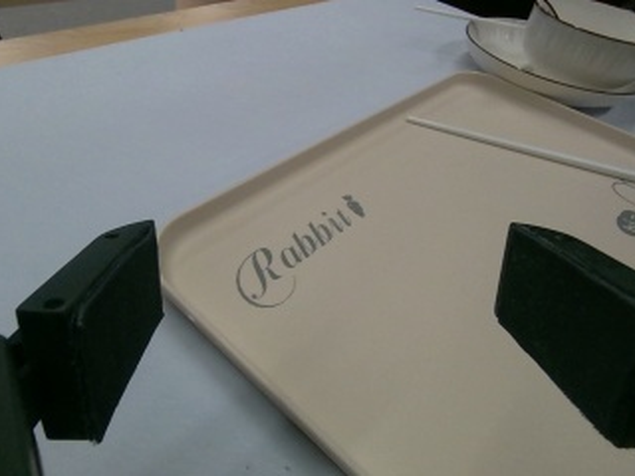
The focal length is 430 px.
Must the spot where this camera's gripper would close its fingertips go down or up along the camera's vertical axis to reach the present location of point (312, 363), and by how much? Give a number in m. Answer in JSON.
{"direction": "down", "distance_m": 0.052}

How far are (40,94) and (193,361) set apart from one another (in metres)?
0.262

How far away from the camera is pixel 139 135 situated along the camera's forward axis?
29.2 cm

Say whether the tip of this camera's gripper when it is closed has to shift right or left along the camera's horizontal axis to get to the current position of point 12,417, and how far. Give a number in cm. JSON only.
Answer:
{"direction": "left", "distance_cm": 3.7}

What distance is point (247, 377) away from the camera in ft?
0.594

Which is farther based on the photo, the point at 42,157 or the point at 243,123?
the point at 243,123

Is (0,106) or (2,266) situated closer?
(2,266)

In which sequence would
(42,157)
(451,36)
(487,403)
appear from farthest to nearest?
(451,36) > (42,157) > (487,403)

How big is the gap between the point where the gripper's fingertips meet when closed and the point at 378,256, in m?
0.131

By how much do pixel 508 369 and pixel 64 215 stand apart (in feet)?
0.789

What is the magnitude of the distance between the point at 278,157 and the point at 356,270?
0.111m

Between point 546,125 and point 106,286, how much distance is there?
16.22 inches

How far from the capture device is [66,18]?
4.313ft

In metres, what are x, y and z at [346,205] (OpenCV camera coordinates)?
(0.017, -0.020, 0.265)

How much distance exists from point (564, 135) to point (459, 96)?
0.094 metres

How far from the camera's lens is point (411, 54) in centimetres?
47.3

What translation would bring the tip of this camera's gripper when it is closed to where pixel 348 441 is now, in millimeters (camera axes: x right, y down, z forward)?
(10, 76, 53)

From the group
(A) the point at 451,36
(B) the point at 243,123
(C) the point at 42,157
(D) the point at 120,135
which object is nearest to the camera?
(C) the point at 42,157

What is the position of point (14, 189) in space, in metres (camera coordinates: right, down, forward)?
(-0.176, -0.028, 0.237)

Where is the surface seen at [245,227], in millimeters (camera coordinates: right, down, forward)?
(-40, -6, 235)

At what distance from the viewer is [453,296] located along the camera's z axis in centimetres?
22.9

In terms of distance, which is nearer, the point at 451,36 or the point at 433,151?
the point at 433,151

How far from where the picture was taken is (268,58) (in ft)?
1.351

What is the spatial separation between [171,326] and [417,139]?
0.234m

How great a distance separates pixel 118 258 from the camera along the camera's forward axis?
77 mm

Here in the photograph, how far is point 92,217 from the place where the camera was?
0.758 feet

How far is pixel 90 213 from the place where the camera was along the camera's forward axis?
0.762 feet
